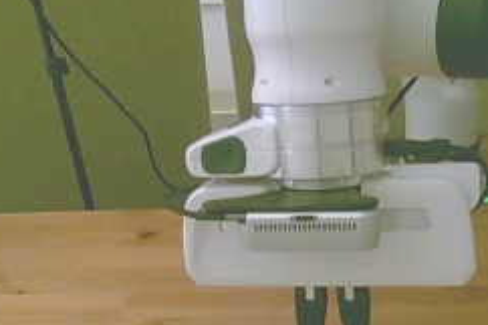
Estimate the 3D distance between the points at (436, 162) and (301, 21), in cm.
12.5
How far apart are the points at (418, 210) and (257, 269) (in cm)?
11.7
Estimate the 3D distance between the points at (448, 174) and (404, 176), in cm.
2.8
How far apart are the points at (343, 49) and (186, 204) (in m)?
0.148
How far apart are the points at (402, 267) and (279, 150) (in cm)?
11.2
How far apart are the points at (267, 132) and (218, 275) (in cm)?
11.4
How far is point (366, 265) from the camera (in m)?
0.524
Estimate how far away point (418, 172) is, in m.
0.501
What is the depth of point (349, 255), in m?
0.524
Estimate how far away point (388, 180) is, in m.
0.504
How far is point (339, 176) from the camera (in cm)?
48.6
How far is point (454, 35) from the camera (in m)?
0.509
